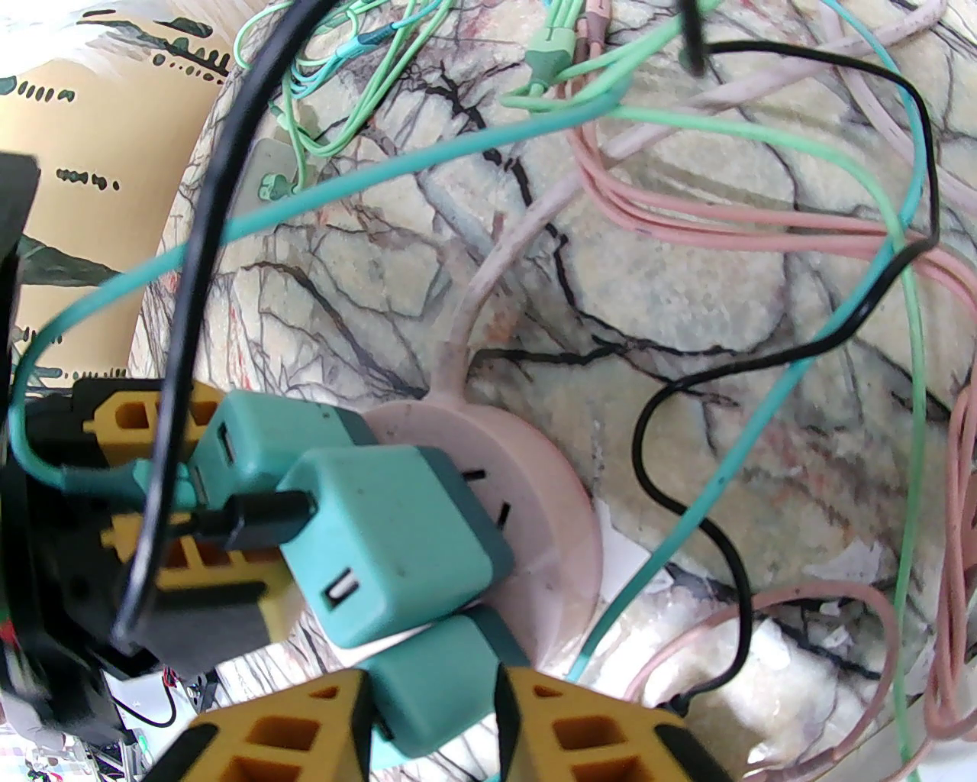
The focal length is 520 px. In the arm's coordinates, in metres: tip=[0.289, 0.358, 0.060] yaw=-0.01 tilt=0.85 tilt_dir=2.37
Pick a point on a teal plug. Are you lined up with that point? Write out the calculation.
Teal plug: pixel (432, 672)
Going straight down, the gripper lands at: (537, 605)
Offset right in the image ~ -0.005 m
Offset up in the image ~ -0.006 m
Image right, in the arm's axes = (cos(yaw), sin(yaw)) = (cos(-0.01), sin(-0.01)) = (1.000, -0.010)
Image up, in the arm's axes = (-sin(yaw), cos(yaw)) = (0.010, 1.000)
Move = offset right * image right + offset up * image up = -0.005 * (1.000, -0.010) + (-0.006) * (0.010, 1.000) = (-0.005, -0.006) m
Target = tip + move = (0.289, 0.358) + (-0.005, -0.006) = (0.284, 0.352) m
Length of the move = sqrt((-0.005)**2 + (-0.006)**2) = 0.008 m
Lined up (within 0.02 m)? 0.008 < 0.02, so yes
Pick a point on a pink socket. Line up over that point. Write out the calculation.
Pink socket: pixel (549, 534)
Going straight down, the gripper lands at: (537, 605)
Offset right in the image ~ 0.002 m
Offset up in the image ~ 0.018 m
Image right, in the arm's axes = (cos(yaw), sin(yaw)) = (cos(-0.01), sin(-0.01)) = (1.000, -0.010)
Image up, in the arm's axes = (-sin(yaw), cos(yaw)) = (0.010, 1.000)
Move = offset right * image right + offset up * image up = 0.002 * (1.000, -0.010) + 0.018 * (0.010, 1.000) = (0.002, 0.018) m
Target = tip + move = (0.289, 0.358) + (0.002, 0.018) = (0.291, 0.376) m
Length of the move = sqrt(0.002**2 + 0.018**2) = 0.018 m
Lined up already (within 0.02 m)? 0.018 < 0.02, so yes
